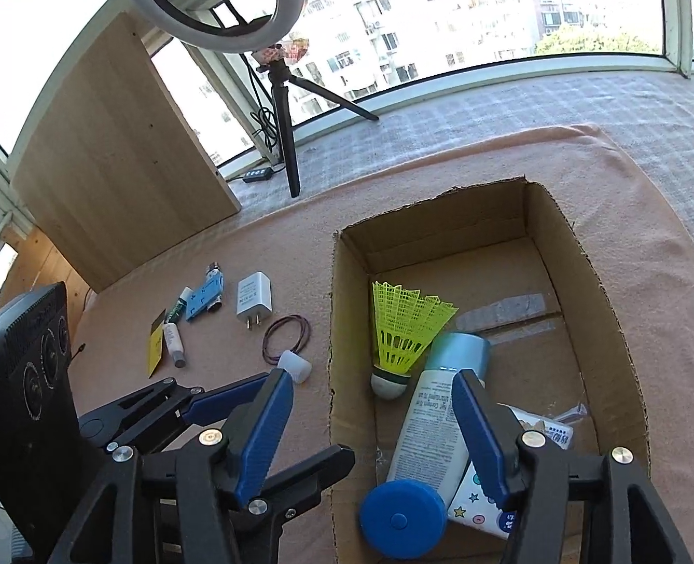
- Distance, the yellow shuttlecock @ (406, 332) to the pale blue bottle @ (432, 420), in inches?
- about 2.5 in
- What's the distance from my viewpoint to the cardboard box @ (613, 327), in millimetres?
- about 131 mm
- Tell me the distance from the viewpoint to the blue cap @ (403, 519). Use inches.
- about 5.4 in
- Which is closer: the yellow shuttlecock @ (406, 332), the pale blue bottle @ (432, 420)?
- the pale blue bottle
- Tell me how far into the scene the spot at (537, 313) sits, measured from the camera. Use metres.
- about 0.210 m
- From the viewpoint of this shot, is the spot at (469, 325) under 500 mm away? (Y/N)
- Y
